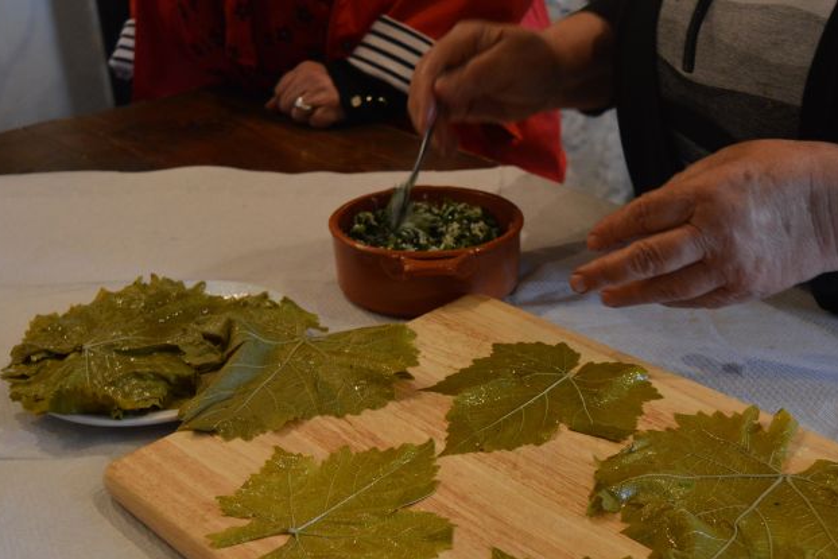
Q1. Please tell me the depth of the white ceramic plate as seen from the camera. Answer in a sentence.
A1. The range from the camera to the white ceramic plate is 98 cm.

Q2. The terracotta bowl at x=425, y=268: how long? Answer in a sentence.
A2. The object referred to as the terracotta bowl at x=425, y=268 is roughly 14 cm long.

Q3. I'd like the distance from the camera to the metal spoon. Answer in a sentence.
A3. The metal spoon has a depth from the camera of 117 cm.

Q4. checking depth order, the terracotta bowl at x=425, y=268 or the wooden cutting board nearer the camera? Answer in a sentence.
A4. Between the terracotta bowl at x=425, y=268 and the wooden cutting board, the lens is nearest to the wooden cutting board.

